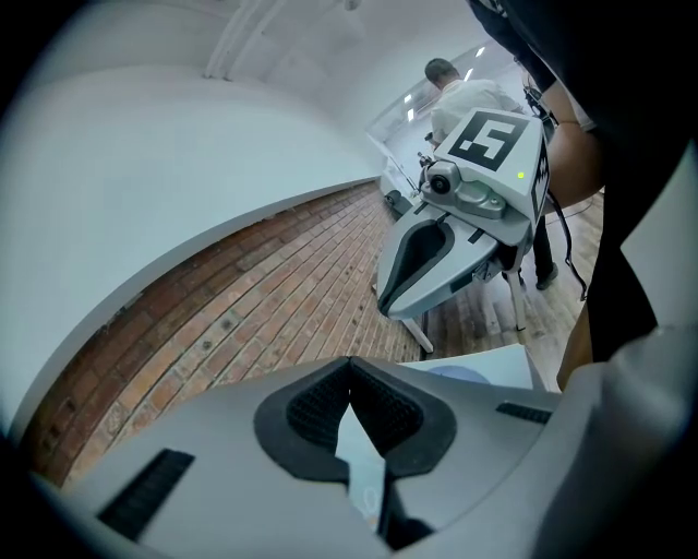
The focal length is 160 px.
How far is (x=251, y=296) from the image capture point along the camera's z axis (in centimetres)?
52.8

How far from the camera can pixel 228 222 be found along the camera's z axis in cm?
43.4

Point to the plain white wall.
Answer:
[153,164]

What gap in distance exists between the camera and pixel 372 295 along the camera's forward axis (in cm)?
103.3

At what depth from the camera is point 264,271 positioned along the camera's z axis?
0.600m

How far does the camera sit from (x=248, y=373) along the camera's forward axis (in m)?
0.421

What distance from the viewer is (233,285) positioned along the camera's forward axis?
49.8cm

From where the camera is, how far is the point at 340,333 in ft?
2.426

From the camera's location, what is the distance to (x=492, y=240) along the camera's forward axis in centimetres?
9.2

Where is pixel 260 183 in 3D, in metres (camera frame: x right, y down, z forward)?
(-0.345, -0.377, 0.559)

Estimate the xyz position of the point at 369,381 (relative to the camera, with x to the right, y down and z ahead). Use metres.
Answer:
(0.012, 0.058, 0.086)

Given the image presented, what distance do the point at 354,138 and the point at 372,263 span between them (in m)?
2.063

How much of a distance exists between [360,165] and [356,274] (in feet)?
4.346

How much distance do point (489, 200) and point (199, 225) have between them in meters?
0.581

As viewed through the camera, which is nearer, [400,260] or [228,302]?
[400,260]

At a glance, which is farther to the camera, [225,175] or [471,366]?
[225,175]

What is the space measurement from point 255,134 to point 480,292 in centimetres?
203.3

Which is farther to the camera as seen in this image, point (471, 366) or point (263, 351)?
point (263, 351)
